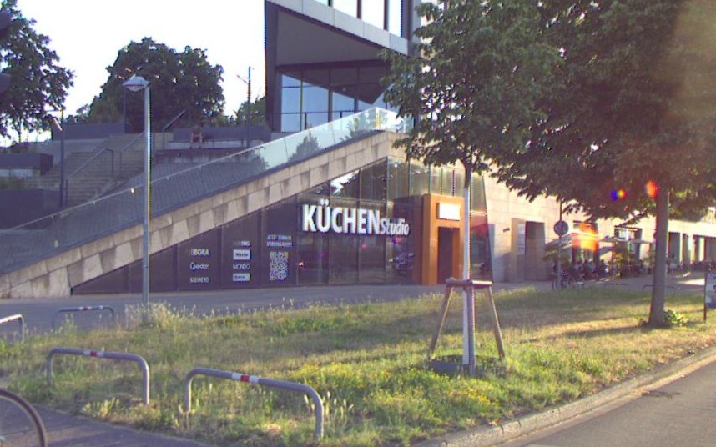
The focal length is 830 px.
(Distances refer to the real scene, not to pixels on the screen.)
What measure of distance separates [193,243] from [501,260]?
2371 cm

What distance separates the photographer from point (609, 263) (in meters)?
54.7

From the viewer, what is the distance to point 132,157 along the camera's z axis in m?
31.9

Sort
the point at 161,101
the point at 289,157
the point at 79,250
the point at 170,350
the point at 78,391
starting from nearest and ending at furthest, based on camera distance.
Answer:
the point at 78,391, the point at 170,350, the point at 79,250, the point at 289,157, the point at 161,101

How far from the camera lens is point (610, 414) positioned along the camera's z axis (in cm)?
918

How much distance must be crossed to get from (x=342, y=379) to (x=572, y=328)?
29.3 ft

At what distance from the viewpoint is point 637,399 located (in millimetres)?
10322

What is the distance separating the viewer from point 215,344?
11.8 metres

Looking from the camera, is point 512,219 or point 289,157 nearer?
point 289,157

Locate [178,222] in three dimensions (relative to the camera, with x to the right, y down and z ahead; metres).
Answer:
(-5.69, -0.05, 25.68)

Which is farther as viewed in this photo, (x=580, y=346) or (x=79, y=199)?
(x=79, y=199)

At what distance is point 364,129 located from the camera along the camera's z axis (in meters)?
35.3

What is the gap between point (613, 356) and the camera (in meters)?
12.2

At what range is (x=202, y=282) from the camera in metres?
26.5

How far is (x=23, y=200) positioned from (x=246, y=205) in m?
7.50

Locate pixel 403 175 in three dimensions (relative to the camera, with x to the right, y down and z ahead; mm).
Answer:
(2833, -3051, 56764)

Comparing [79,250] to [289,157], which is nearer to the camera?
[79,250]

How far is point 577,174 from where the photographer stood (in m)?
18.5

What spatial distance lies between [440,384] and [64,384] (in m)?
3.95

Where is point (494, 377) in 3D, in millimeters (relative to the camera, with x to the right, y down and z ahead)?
(1528, 1704, 9767)

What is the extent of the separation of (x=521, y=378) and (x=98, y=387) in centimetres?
470

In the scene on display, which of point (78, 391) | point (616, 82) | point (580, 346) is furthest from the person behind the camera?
point (616, 82)

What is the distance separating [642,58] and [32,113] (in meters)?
49.5
